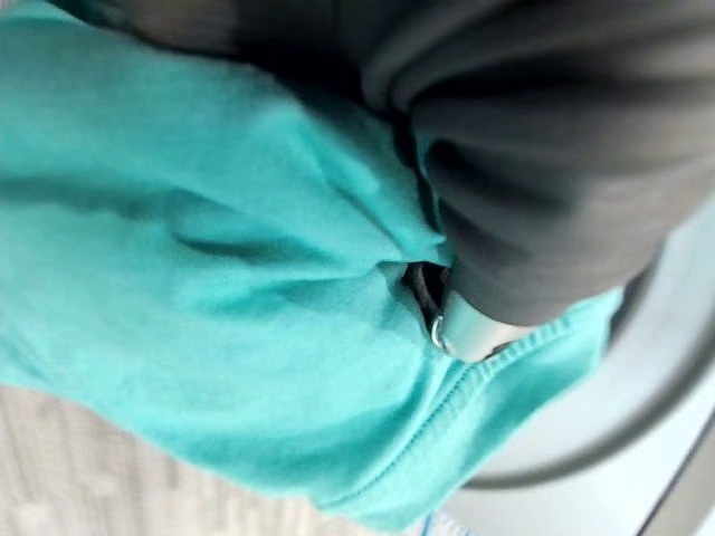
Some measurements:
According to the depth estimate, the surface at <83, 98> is 0.078 metres from the camera.
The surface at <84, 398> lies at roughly 0.132 metres from the camera.
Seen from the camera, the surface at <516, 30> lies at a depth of 0.043 metres.
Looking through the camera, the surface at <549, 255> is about 0.063 metres away.
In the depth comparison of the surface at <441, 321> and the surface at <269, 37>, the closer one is the surface at <269, 37>.
